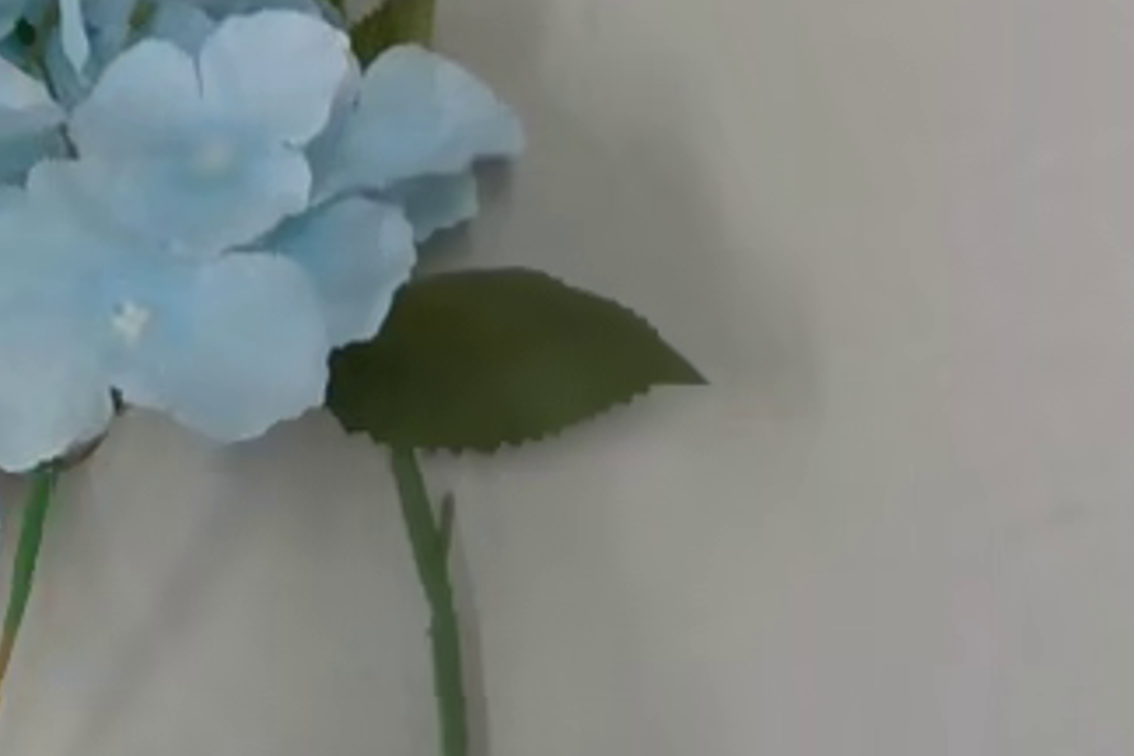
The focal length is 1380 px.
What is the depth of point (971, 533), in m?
0.26
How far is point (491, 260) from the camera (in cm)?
29.0
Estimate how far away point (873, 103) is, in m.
0.27
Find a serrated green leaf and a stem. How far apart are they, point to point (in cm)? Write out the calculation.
Serrated green leaf: pixel (446, 362), depth ≈ 28.3 cm
Stem: pixel (40, 502), depth ≈ 32.4 cm
Offset across the image ≈ 10.2 cm
Depth offset = 32.4 - 28.3 = 4.1 cm
Total distance = sqrt(offset across the image^2 + depth offset^2) = sqrt(10.2^2 + 4.1^2) = 11.0 cm
